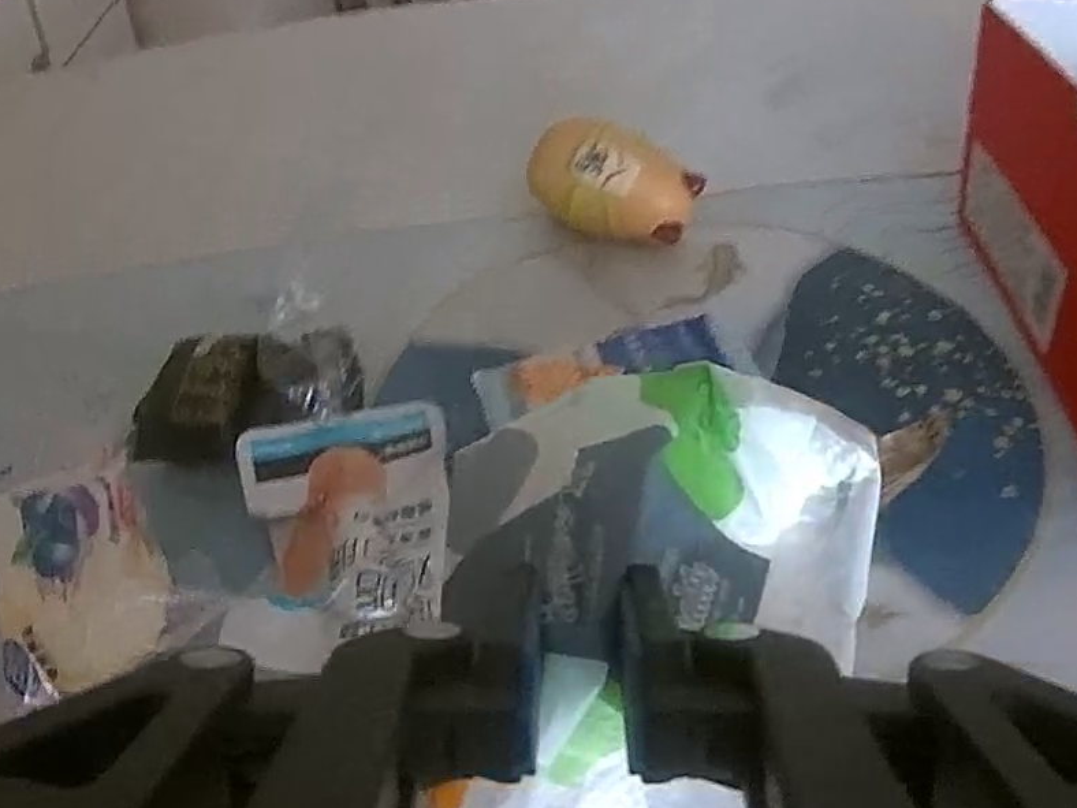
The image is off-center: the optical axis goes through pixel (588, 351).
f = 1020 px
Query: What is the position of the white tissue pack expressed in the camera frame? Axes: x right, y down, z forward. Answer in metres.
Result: (0.021, 0.023, 0.155)
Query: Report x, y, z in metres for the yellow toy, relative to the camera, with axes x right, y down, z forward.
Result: (0.011, -0.069, 0.417)
